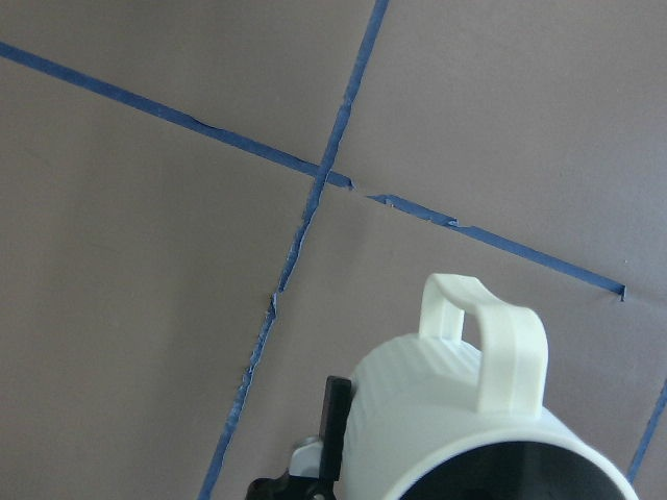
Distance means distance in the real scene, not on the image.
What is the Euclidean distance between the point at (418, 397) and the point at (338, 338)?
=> 22.3 centimeters
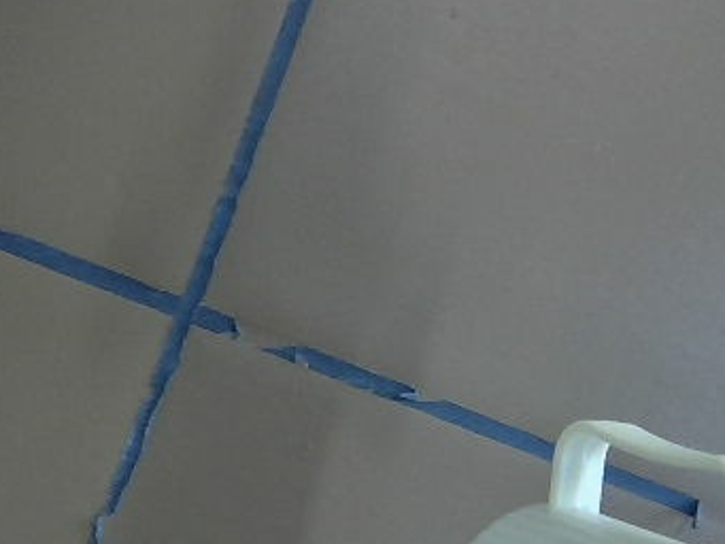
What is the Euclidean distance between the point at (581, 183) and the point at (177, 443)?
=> 23.5 centimeters
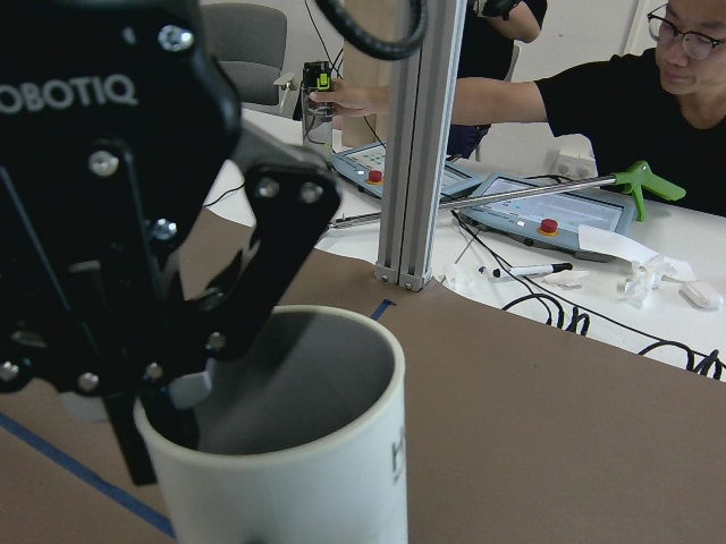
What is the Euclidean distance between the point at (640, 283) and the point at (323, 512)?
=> 82.9 centimeters
